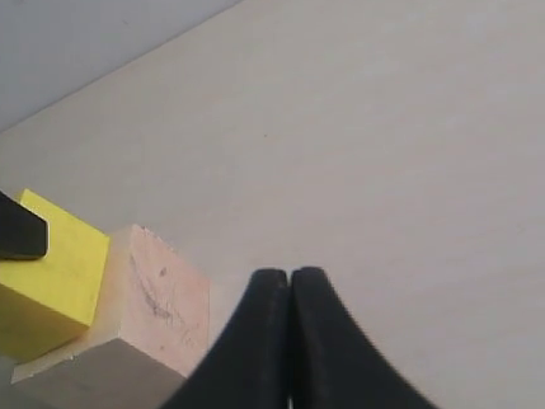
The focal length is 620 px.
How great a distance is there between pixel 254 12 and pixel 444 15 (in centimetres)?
22.7

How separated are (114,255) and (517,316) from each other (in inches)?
8.87

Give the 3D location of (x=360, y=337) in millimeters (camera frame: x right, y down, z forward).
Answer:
(13, 19, 92)

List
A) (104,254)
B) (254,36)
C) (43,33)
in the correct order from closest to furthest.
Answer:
(104,254)
(254,36)
(43,33)

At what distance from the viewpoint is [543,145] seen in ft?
1.144

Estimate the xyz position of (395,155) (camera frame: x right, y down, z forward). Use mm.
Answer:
(81, -32, 407)

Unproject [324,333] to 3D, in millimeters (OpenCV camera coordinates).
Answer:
(7, 18, 92)

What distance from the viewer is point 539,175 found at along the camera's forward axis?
0.340 metres

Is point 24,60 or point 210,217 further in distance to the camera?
point 24,60

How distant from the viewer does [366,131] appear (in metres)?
0.435

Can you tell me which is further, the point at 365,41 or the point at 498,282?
the point at 365,41

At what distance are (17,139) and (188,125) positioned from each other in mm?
306

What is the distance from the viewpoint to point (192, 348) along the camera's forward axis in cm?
40.1

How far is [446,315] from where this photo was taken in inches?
12.87

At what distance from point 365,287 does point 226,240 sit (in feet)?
0.409

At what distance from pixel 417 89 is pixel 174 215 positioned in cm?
21.3

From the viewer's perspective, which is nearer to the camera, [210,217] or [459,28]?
[459,28]

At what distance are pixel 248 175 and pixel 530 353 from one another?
24.7 cm

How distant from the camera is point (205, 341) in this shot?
413mm

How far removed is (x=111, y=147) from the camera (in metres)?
0.624

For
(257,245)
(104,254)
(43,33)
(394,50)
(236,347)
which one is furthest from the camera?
(43,33)

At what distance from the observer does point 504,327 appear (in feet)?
1.007

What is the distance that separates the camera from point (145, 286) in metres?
0.381
